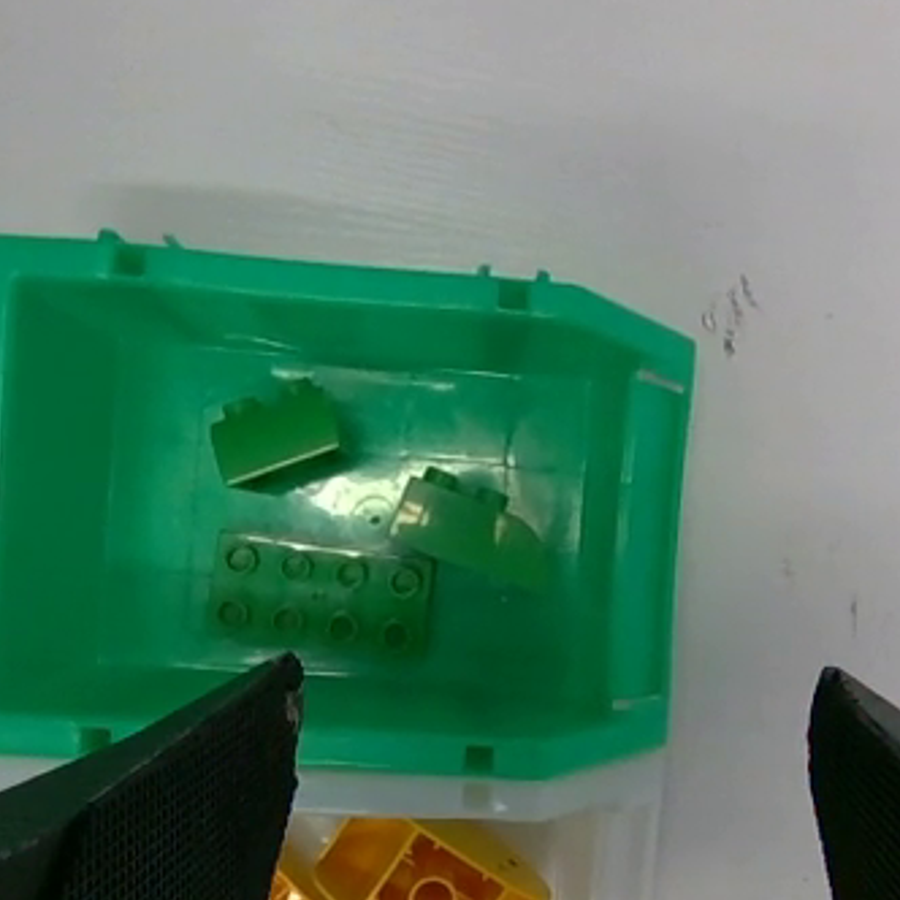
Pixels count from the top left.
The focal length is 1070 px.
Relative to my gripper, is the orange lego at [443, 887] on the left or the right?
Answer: Left.
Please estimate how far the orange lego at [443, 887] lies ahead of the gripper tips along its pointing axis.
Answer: 3.4 centimetres.
